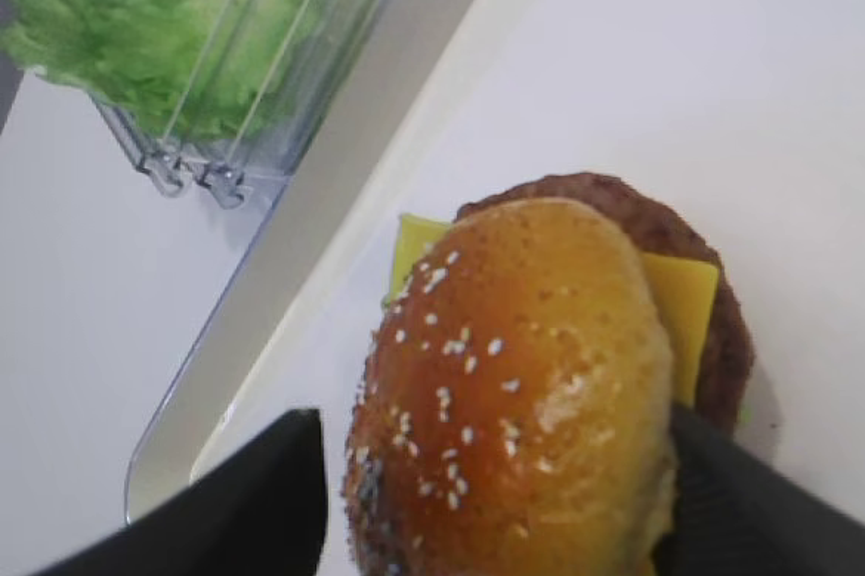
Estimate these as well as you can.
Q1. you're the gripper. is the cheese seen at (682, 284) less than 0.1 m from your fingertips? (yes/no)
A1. yes

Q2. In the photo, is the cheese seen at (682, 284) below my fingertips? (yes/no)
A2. no

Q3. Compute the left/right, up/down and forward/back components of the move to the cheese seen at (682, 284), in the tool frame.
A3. right: 0.041 m, up: 0.023 m, forward: 0.036 m

